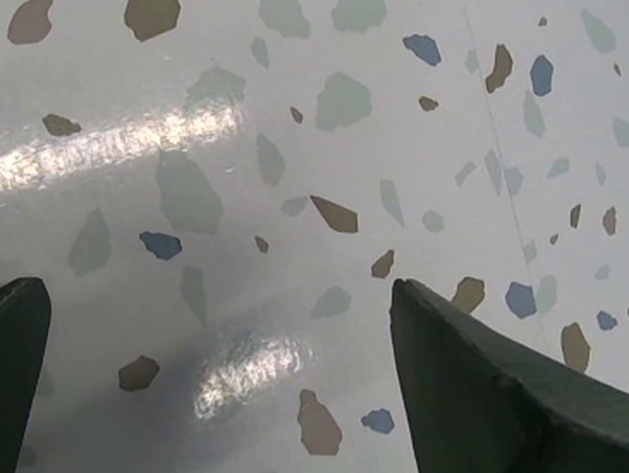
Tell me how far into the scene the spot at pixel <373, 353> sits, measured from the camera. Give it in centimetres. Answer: Roughly 20.1 centimetres from the viewpoint.
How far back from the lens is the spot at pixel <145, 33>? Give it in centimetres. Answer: I'd say 16.4 centimetres.
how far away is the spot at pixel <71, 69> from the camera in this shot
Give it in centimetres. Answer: The camera is 15.3 centimetres from the spot at pixel <71, 69>.
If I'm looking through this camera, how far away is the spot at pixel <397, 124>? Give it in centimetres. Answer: Its depth is about 20.9 centimetres.
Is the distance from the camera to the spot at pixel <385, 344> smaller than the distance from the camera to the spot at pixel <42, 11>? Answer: no
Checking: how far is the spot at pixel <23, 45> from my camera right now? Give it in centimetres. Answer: I'd estimate 14.7 centimetres.
